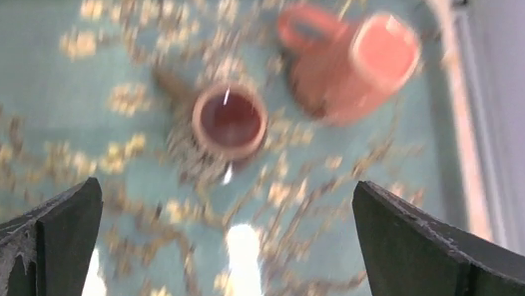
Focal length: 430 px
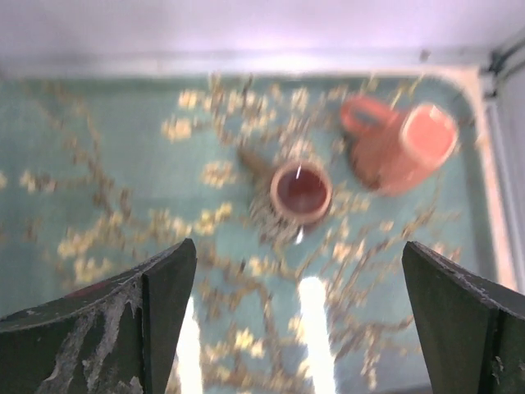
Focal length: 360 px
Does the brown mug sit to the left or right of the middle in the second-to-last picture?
Right.
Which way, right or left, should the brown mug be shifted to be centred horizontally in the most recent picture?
Left.
